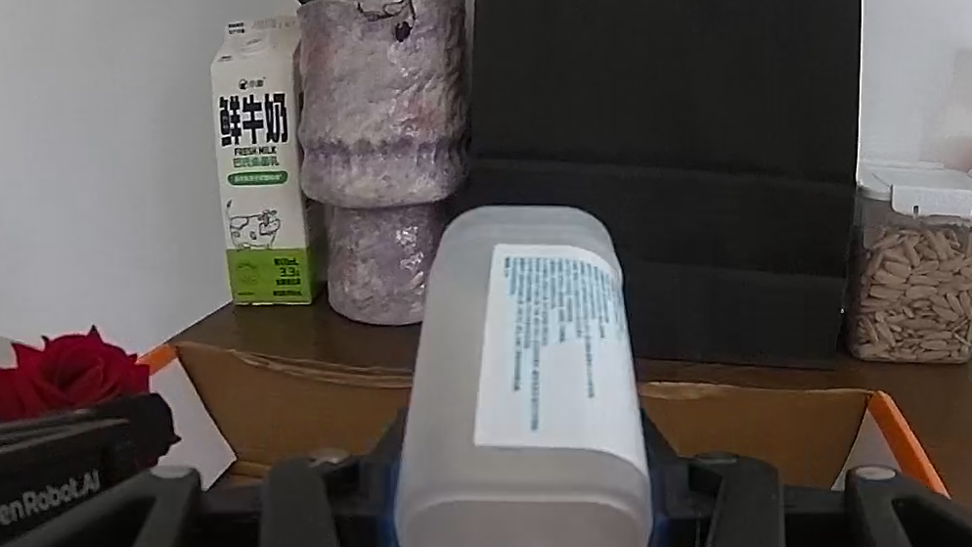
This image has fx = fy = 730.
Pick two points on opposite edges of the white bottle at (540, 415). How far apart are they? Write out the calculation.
Real size ≈ 3.3 cm
Edge pixels: (409, 415), (640, 415)
Size in pixels = 640 - 409 = 231 px
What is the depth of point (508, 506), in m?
0.088
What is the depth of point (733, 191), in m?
0.451
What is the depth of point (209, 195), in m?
0.689
